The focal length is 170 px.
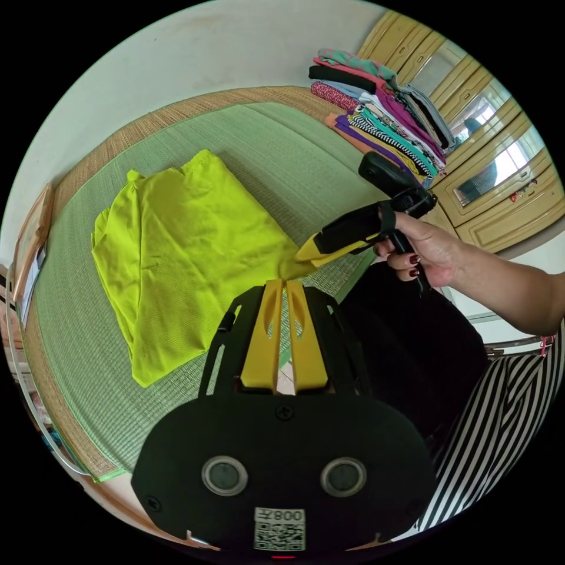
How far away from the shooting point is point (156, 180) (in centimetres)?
21.6

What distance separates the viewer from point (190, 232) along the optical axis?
0.224m

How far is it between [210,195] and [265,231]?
12.3 cm

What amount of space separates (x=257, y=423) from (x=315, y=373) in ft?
0.107

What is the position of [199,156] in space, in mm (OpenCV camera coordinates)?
(-174, -266, 245)

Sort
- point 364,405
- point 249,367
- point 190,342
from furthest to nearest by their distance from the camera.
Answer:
point 190,342 → point 249,367 → point 364,405

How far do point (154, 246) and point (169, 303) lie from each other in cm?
9.4

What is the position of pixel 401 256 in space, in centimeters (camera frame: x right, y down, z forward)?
(13.5, -3.7, 16.5)

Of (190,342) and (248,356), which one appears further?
(190,342)

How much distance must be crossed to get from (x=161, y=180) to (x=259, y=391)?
0.367 m

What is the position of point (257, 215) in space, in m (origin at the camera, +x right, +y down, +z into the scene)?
(-0.043, -0.113, 0.240)

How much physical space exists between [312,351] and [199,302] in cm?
18.3

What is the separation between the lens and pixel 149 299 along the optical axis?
185 mm

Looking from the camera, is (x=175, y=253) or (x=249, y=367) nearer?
(x=249, y=367)

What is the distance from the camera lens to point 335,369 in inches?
2.58

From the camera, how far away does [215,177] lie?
0.794 feet

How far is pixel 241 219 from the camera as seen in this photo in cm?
23.7

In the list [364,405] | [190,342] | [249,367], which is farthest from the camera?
[190,342]

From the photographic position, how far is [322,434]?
0.040 metres

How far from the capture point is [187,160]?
25.5cm

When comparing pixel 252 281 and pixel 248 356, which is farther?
pixel 252 281

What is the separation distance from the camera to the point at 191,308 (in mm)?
201

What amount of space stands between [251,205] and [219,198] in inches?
2.32
